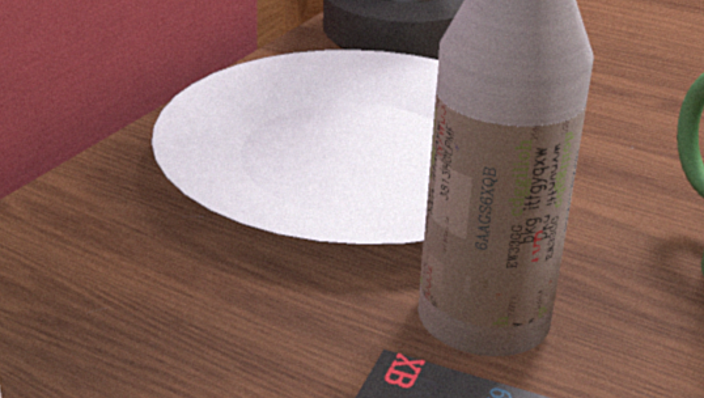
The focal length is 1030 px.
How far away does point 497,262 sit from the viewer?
16.18 inches

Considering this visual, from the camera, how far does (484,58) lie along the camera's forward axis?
37.3 centimetres

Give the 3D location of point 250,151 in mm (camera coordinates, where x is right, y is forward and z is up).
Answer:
(-56, 570, 27)

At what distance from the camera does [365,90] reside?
2.078ft

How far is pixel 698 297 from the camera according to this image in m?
0.48

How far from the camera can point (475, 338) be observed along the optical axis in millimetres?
432

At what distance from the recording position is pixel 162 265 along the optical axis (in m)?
0.48

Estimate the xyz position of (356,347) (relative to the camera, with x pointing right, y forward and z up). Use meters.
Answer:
(0.002, 0.436, -0.062)

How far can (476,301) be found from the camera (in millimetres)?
422

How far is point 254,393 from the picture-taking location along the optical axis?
40.9 centimetres

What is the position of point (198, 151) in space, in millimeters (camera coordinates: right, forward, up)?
(-83, 552, 26)

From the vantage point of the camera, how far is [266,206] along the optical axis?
50.9 cm
